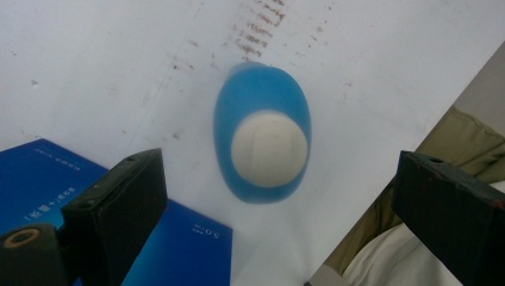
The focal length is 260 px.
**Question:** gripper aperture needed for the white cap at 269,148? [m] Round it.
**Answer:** Around 0.03m

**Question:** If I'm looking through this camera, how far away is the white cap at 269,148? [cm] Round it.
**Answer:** Around 10cm

